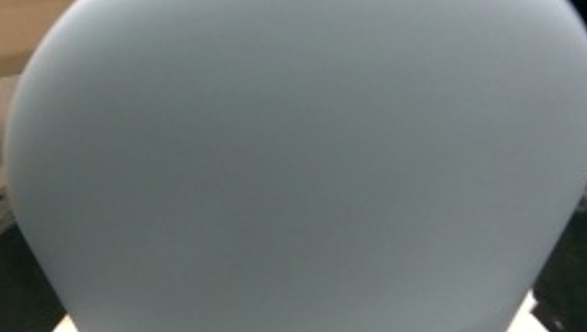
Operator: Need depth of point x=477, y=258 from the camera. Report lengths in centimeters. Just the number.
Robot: 7.4
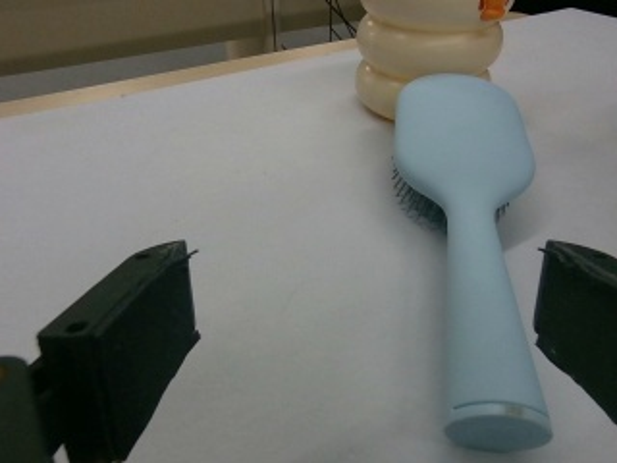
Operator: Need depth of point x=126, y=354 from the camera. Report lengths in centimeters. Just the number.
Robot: 7.1
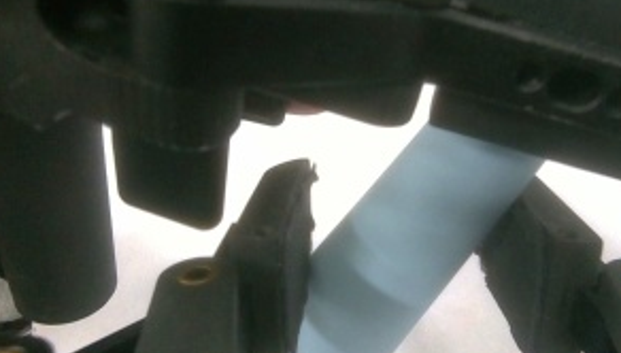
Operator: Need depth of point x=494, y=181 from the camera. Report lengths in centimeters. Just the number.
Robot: 7.9
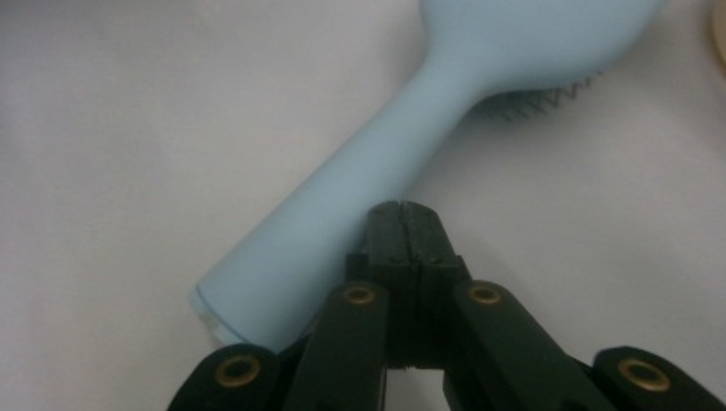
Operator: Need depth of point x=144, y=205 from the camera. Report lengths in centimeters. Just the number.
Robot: 13.8
